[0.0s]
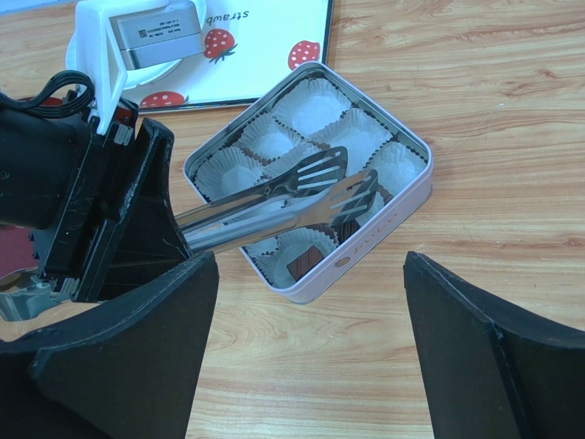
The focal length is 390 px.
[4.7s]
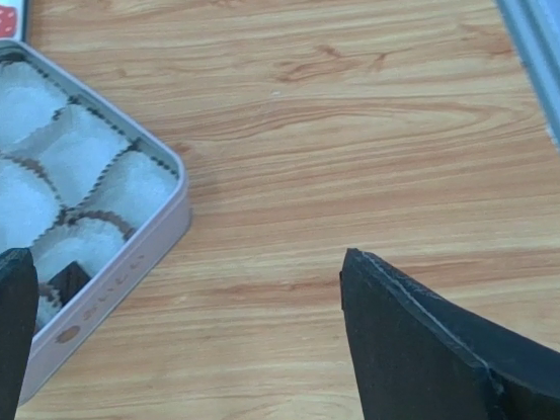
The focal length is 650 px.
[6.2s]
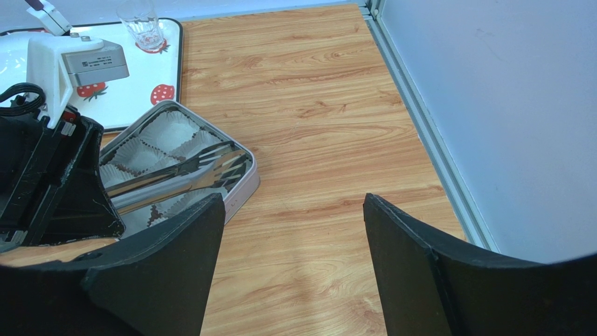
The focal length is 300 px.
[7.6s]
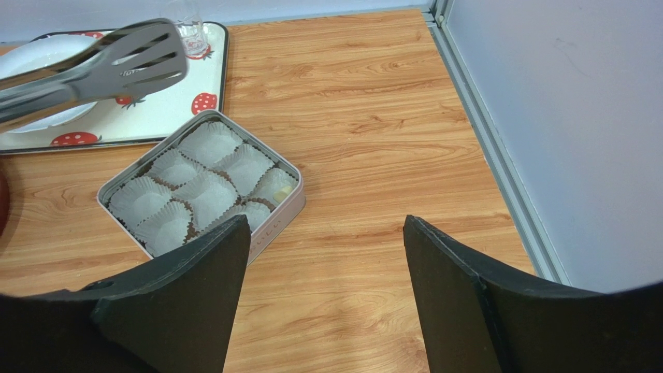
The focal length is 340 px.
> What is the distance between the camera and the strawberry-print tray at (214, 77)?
0.555 m
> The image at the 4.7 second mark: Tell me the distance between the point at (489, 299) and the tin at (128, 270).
0.226 m
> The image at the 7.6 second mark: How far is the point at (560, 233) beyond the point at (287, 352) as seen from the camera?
0.093 m
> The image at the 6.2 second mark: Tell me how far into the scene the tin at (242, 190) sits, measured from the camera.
0.391 m
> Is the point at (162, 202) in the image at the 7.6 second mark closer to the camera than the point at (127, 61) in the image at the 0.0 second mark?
No
